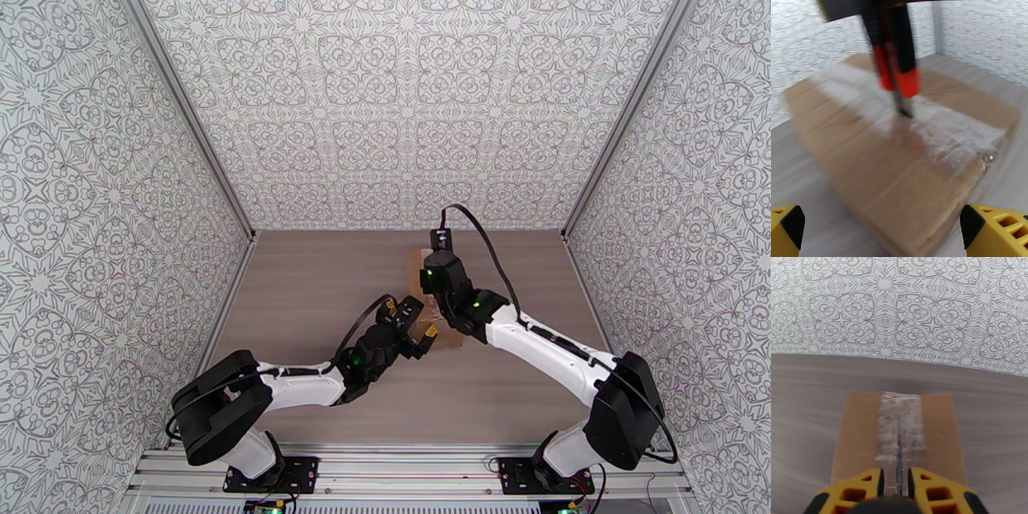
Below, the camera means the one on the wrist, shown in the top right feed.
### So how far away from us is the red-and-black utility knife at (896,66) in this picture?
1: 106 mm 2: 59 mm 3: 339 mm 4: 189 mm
1

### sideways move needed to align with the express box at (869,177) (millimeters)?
7 mm left

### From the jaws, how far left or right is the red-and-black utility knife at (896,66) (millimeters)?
9 mm right

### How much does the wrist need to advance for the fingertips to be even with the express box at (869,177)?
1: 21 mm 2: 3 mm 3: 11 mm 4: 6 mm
1

